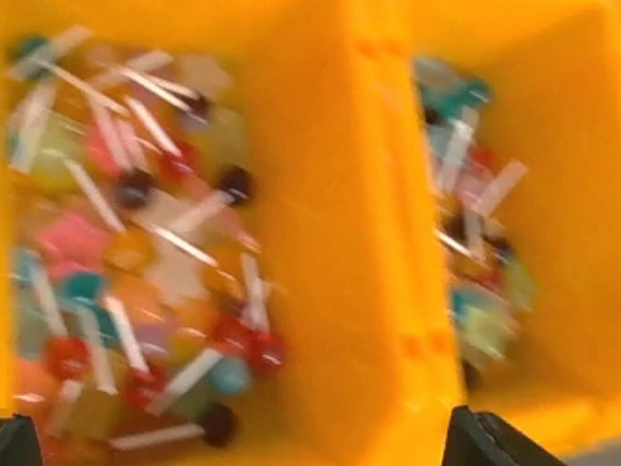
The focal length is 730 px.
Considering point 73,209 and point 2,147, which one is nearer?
point 2,147

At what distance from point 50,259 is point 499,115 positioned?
7.97 inches

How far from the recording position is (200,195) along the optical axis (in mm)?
254

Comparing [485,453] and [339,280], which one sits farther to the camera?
[339,280]

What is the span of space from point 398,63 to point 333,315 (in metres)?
0.080

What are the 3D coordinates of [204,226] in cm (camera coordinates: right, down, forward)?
(-3.7, -0.2, 25.1)

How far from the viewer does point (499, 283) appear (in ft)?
1.039

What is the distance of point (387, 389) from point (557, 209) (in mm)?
133

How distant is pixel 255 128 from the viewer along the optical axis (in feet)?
0.860

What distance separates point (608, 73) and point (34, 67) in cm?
20.9

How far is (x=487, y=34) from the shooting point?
294 millimetres

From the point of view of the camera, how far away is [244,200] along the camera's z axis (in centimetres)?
26.0

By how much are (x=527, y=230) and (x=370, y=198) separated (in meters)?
0.129

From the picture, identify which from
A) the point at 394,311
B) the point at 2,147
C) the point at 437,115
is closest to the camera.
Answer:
the point at 2,147

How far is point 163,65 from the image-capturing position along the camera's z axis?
0.820 feet

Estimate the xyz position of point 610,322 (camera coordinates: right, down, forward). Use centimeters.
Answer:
(11.4, 3.4, 28.9)

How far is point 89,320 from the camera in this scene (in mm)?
228

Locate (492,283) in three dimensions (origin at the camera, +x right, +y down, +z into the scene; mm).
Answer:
(76, 21, 314)

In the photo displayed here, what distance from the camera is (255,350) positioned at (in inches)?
9.99

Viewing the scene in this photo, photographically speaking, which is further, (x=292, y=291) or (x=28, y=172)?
(x=292, y=291)

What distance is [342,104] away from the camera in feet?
0.718

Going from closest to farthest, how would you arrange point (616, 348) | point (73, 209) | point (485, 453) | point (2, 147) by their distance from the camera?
point (485, 453) → point (2, 147) → point (73, 209) → point (616, 348)

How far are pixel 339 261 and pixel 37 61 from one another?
4.57 inches
